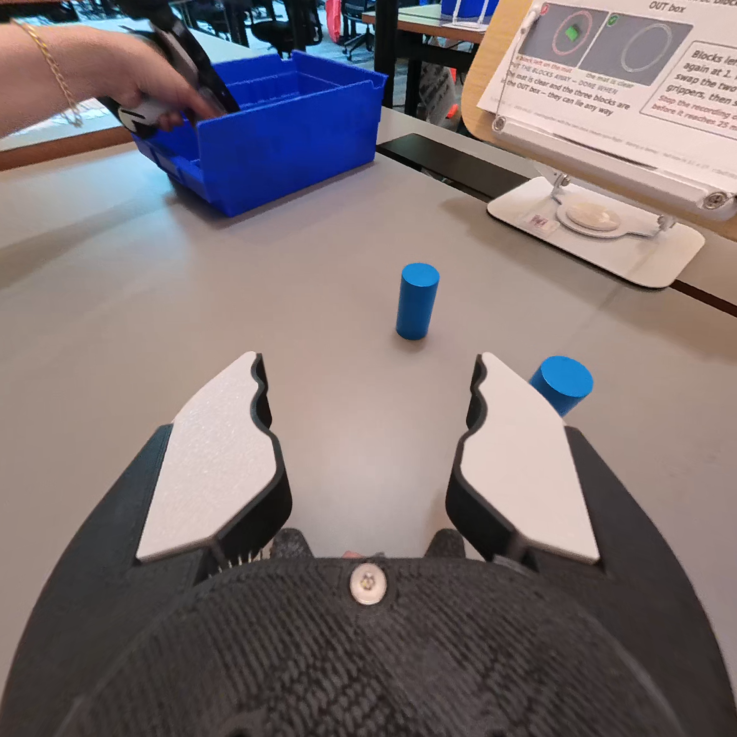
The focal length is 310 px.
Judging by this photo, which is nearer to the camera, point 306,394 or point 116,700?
point 116,700

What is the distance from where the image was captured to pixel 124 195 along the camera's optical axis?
16.64 inches

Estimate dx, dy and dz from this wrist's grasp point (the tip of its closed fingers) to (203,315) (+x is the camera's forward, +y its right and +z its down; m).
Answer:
(0.148, -0.156, -0.043)

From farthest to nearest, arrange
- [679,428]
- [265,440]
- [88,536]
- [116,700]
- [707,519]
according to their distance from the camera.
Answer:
[679,428]
[707,519]
[265,440]
[88,536]
[116,700]

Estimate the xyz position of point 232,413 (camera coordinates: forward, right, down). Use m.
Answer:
(0.090, -0.040, 0.013)

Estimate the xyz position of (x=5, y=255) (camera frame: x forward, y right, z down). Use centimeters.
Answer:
(33.9, -39.8, -12.4)

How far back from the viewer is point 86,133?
49.8 cm

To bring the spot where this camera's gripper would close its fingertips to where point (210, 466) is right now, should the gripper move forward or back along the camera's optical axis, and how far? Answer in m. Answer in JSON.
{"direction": "back", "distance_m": 0.071}

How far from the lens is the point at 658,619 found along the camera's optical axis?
4.9cm

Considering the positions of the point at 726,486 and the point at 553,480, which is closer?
the point at 553,480

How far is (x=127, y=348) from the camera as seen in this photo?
0.878ft

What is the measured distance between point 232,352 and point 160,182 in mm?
362

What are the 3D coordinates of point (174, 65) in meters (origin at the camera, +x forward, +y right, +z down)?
(0.350, -0.220, -0.343)

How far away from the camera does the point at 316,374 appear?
255 mm

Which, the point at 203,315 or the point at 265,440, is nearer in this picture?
the point at 265,440

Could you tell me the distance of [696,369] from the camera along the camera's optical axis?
26.4 cm

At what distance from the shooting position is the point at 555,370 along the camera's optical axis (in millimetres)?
187

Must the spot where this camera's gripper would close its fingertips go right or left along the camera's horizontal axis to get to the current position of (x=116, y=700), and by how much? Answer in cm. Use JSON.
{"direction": "left", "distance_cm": 3.2}

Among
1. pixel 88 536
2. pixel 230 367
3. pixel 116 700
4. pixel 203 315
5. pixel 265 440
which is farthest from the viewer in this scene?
pixel 203 315

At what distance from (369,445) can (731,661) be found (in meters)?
0.215

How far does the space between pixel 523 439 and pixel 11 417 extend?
336 mm

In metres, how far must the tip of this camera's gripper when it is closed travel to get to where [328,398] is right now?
0.107

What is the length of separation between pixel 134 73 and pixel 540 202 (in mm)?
494

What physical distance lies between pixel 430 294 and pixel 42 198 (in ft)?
1.778

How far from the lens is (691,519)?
0.194 m

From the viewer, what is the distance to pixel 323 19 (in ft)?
16.302

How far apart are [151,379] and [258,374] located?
0.188 m
